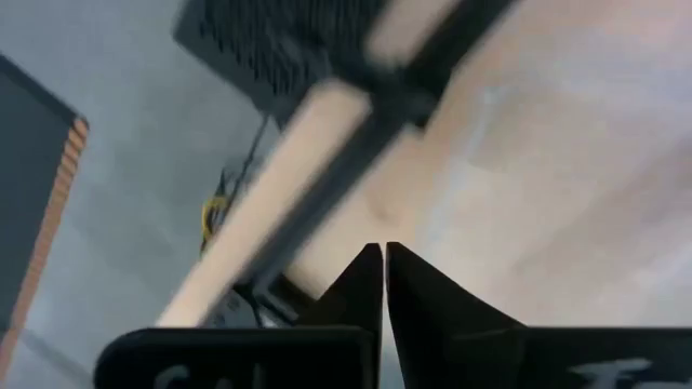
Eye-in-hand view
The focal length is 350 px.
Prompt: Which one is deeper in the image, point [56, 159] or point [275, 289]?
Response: Point [56, 159].

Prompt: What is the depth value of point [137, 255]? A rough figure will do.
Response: 5 feet.

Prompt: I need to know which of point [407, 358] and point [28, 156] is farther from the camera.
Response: Point [28, 156].

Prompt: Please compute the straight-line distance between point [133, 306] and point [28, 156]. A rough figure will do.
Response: 3 feet.

